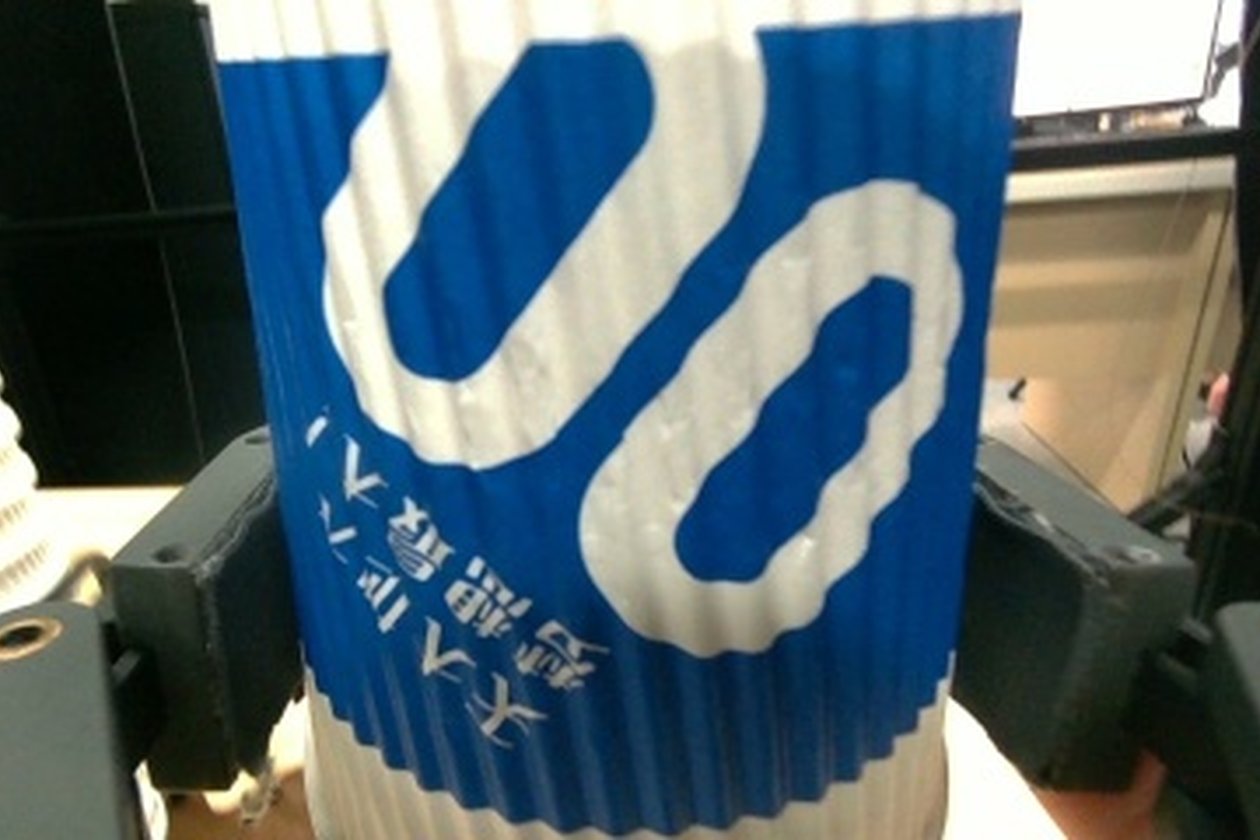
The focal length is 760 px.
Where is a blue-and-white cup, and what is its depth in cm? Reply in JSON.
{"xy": [628, 421], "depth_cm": 5.1}
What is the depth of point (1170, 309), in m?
1.450
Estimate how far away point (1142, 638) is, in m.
0.066
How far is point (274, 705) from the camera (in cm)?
7.6
